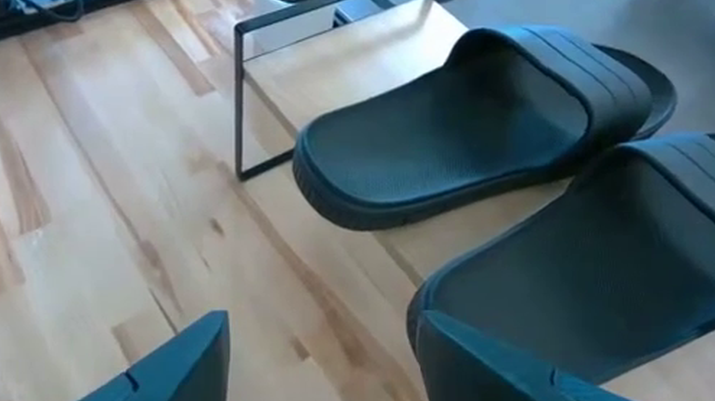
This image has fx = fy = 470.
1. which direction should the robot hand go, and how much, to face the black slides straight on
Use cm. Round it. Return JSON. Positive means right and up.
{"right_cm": 12, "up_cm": 3}
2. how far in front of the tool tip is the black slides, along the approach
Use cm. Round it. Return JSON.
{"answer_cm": 23}
